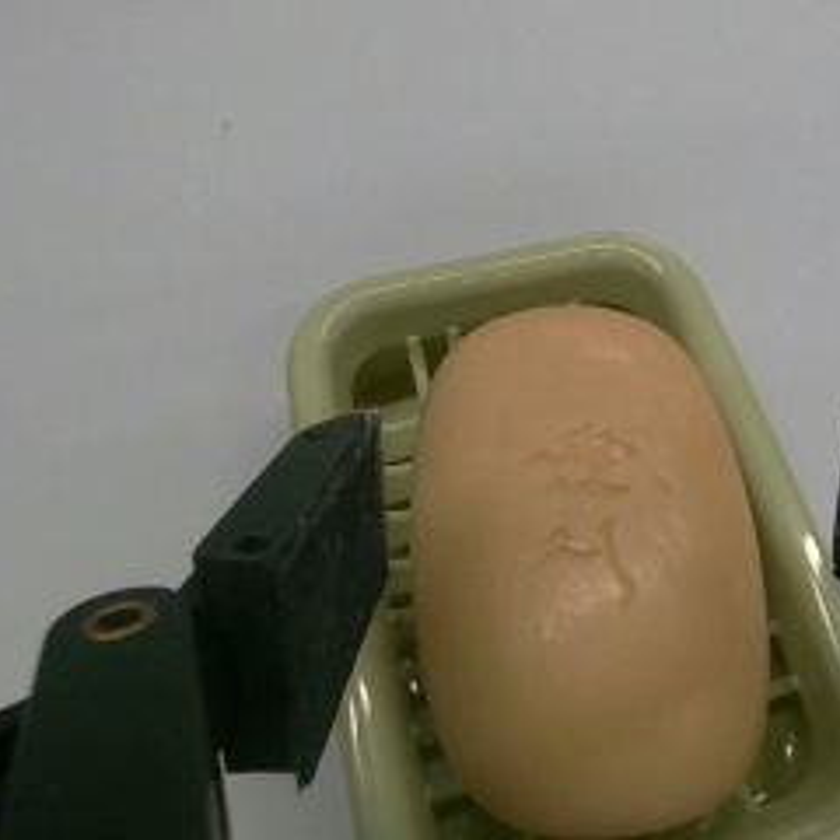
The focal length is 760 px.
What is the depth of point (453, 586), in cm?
11.2
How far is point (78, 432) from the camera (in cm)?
17.1
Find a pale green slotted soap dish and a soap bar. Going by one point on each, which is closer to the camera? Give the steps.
Pale green slotted soap dish: pixel (376, 341), depth ≈ 15.5 cm
Soap bar: pixel (586, 544), depth ≈ 11.0 cm
Depths: 11.0 < 15.5
Closer: soap bar
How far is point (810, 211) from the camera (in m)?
0.20
